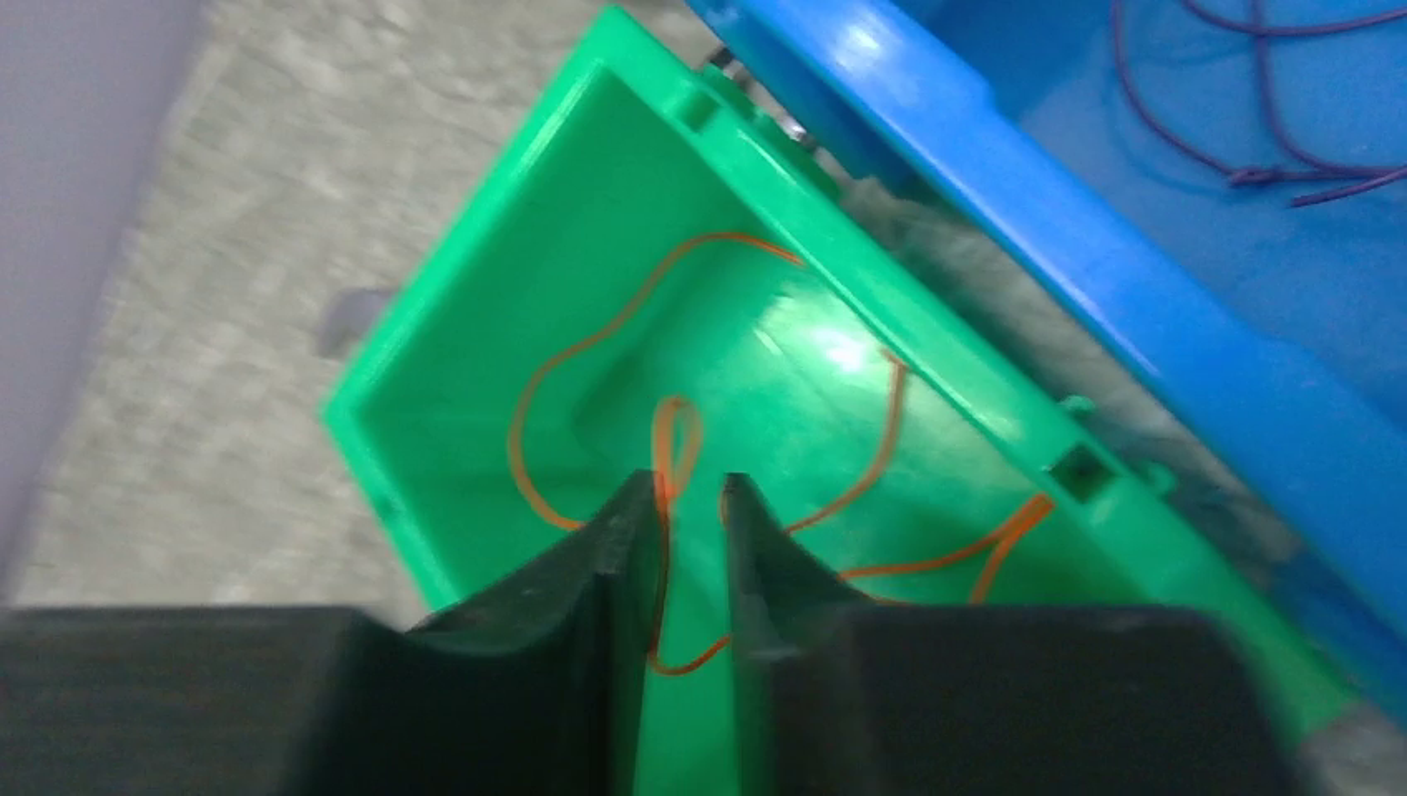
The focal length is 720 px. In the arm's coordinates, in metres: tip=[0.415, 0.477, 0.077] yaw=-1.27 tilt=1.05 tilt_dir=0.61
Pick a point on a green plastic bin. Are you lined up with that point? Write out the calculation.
Green plastic bin: at (647, 161)
Going straight down, the gripper lands at: (794, 481)
Offset right in the image ~ -0.012 m
Offset up in the image ~ 0.073 m
Image right, in the arm's axes = (cos(yaw), sin(yaw)) = (cos(-1.27), sin(-1.27)) = (0.296, -0.955)
Image up, in the arm's axes = (-sin(yaw), cos(yaw)) = (0.955, 0.296)
Move = offset right * image right + offset up * image up = -0.012 * (0.296, -0.955) + 0.073 * (0.955, 0.296) = (0.066, 0.033) m
Target = tip + move = (0.415, 0.477) + (0.066, 0.033) = (0.481, 0.510) m
Length of the move = sqrt(0.066**2 + 0.033**2) = 0.074 m
Lined up (within 0.02 m)? 0.074 >= 0.02, so no
